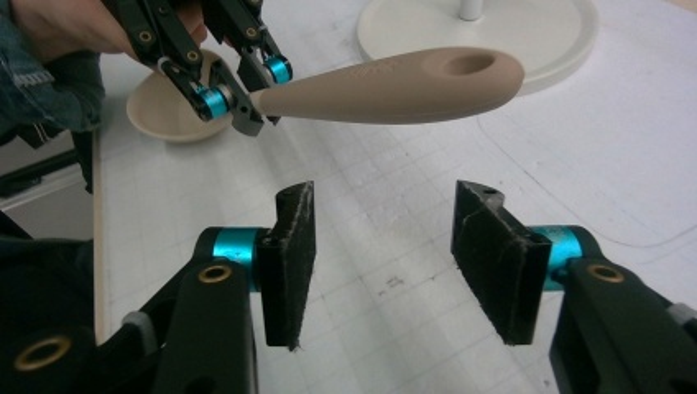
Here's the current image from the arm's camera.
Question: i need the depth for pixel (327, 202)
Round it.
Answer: Somewhere near 9 inches.

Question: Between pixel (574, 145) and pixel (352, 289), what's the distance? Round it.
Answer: About 7 inches.

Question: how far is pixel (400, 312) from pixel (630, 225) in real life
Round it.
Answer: About 5 inches apart.

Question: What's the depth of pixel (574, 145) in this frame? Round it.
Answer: 9 inches or so.

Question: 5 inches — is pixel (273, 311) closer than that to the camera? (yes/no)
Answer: yes

